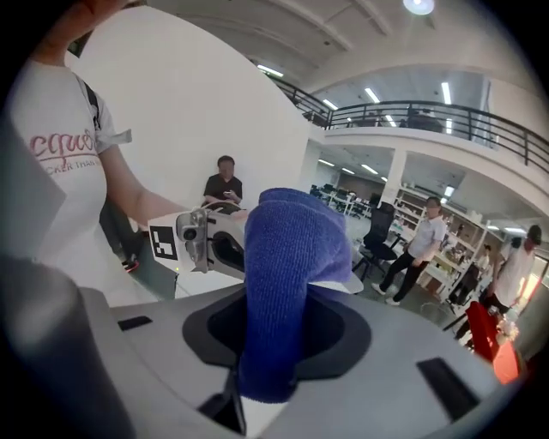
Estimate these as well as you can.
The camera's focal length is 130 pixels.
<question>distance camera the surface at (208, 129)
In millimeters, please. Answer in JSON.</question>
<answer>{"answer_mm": 1276}</answer>
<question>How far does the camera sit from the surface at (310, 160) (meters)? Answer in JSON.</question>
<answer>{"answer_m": 5.304}</answer>
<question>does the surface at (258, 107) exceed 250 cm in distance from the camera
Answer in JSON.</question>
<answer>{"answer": false}</answer>
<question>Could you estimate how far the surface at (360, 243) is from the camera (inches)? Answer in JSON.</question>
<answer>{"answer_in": 107.5}</answer>
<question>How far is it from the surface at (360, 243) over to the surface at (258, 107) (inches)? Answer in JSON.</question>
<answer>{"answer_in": 130.7}</answer>
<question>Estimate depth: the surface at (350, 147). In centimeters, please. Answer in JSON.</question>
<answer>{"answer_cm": 337.8}</answer>
